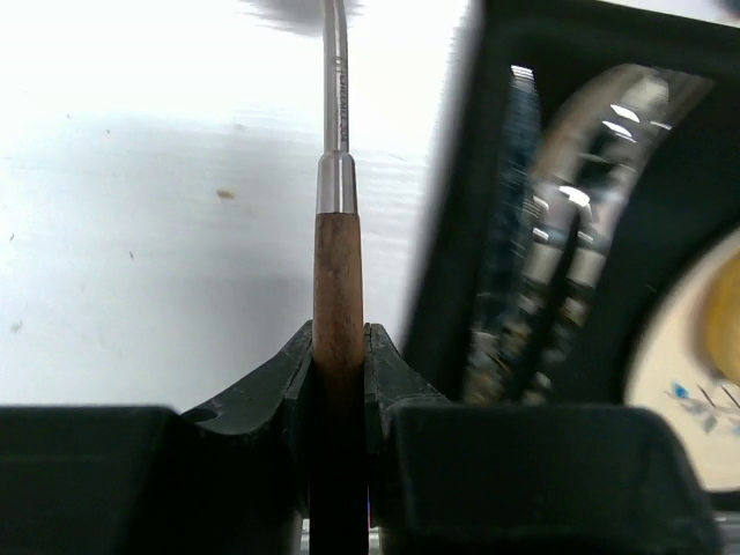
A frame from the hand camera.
**Question:** What depth does the camera see the spot at pixel (550, 407) at?
**Answer:** The camera is 0.034 metres from the spot at pixel (550, 407).

**Question:** Taking 0.38 metres as the threshold, is the spot at pixel (402, 230) beyond it from the camera?
**Answer:** no

**Question:** Given the spot at pixel (38, 350) and the spot at pixel (338, 273), return the one farther from the camera.
**Answer:** The spot at pixel (38, 350).

**Question:** What is the distance between the camera and the spot at pixel (624, 256)?
**Answer:** I'd say 0.226 metres.

**Question:** What depth does the camera see the spot at pixel (22, 273) at?
**Answer:** Roughly 0.200 metres.

**Question:** Looking at this photo, what's the depth of the spot at pixel (725, 422)?
**Answer:** Estimated at 0.282 metres.

